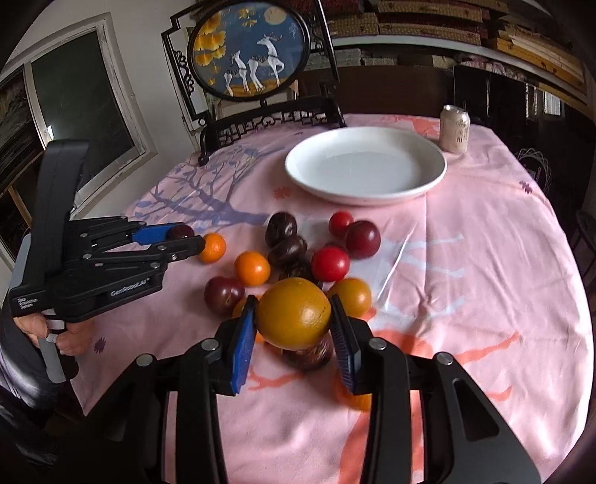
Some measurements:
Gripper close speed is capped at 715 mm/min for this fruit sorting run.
I want to know how far the spot at pixel <128, 193> is from the camera. I need it in inches. Reply in plain English.
40.9 in, roughly.
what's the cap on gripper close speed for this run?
The gripper close speed is capped at 715 mm/min.
What's the z-distance of the spot at pixel <344, 264> from the camera? I need it in inches. Reply in plain English.
That's 7.3 in.
Of the spot at pixel <185, 132> and the orange at <293, 314>, which has the smaller depth? Reply in plain English.
The orange at <293, 314> is closer to the camera.
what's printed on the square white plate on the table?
plate is round, and plain
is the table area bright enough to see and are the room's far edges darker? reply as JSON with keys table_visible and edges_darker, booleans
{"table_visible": true, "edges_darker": true}
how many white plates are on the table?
just one
